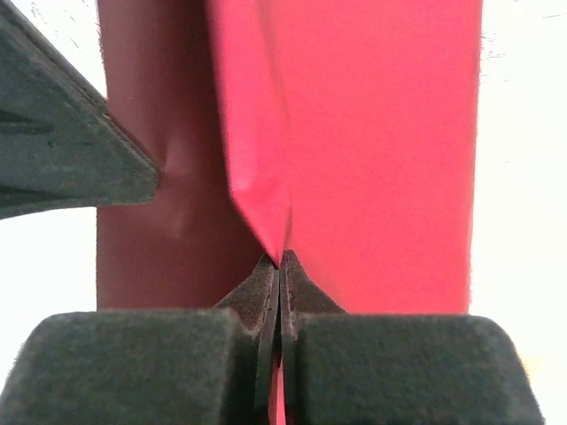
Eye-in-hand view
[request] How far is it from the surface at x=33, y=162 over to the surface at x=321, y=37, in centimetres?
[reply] I get 17.0 centimetres.
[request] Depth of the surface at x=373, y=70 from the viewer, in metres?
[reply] 0.216 metres from the camera.
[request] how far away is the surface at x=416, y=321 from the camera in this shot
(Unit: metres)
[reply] 0.034 metres or so.
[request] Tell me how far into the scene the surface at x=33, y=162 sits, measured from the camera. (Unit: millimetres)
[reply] Around 86 millimetres.
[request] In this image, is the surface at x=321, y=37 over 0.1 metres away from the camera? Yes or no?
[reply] yes
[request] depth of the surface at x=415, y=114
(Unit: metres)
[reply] 0.232 metres, roughly.
